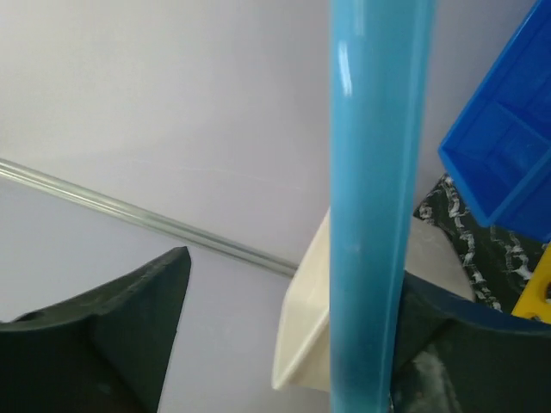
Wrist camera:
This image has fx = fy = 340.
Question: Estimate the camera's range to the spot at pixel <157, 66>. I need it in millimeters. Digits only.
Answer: 580

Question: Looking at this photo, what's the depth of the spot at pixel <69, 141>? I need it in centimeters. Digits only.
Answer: 72

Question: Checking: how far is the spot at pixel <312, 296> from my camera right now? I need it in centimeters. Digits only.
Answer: 70

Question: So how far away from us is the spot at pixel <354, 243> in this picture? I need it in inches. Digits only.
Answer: 3

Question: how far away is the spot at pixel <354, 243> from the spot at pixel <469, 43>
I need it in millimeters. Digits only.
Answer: 540

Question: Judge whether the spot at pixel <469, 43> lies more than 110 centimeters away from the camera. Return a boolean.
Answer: False

